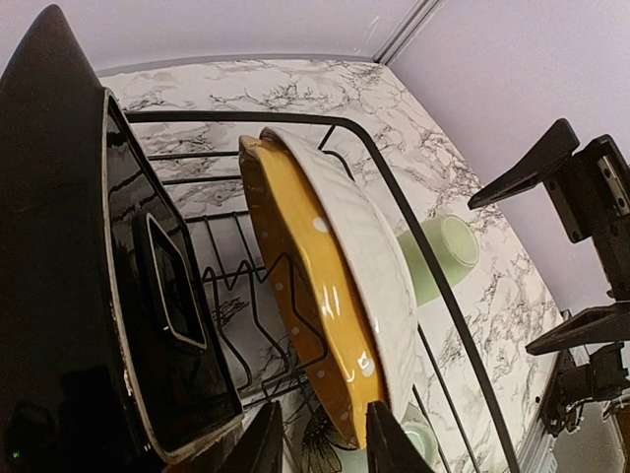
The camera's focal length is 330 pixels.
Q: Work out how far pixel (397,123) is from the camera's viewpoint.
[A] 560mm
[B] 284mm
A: [A] 560mm
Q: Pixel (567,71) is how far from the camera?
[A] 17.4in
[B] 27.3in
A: [A] 17.4in
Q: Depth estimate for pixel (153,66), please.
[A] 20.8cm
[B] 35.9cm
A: [B] 35.9cm
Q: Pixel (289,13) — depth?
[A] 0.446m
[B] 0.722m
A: [A] 0.446m
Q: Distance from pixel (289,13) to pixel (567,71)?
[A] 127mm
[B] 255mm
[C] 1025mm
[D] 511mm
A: [D] 511mm
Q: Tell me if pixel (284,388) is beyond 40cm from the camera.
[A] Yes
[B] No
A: [B] No
